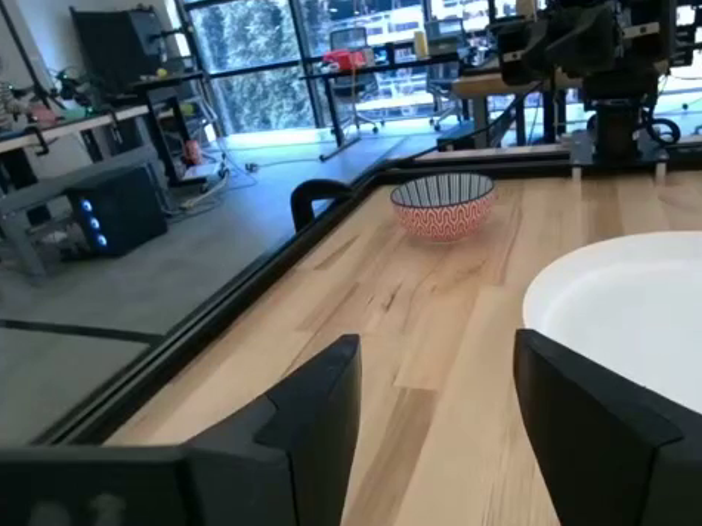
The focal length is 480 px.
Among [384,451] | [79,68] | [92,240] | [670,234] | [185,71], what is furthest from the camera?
[185,71]

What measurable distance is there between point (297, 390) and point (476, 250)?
46.0 cm

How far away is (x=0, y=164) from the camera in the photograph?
310.9 cm

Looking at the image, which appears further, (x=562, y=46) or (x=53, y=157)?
(x=53, y=157)

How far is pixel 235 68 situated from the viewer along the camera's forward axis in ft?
16.089

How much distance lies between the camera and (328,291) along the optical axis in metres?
0.491

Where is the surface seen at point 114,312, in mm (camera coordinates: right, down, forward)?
(-1164, 247, 2460)

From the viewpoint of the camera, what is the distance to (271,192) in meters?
3.931

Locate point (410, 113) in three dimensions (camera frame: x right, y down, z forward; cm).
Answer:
(57.3, -143.1, 455.9)

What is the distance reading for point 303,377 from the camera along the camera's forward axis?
0.268 ft

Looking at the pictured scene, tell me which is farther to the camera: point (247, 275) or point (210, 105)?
point (210, 105)

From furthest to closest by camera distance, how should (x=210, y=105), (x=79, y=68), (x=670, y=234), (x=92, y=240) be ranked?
(x=210, y=105) > (x=79, y=68) > (x=92, y=240) > (x=670, y=234)

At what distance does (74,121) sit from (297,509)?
133.97 inches

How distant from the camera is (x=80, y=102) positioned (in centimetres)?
338.3

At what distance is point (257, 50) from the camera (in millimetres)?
4767

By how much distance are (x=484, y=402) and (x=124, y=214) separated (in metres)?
3.342

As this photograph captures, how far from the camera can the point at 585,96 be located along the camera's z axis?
622 mm

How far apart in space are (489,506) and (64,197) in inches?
148.49

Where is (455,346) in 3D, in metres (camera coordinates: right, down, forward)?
(0.082, 0.065, 0.367)

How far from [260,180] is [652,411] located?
4.385 metres

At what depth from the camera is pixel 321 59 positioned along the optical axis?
179.59 inches

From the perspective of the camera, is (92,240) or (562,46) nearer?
(562,46)

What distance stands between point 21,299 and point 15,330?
0.444 meters
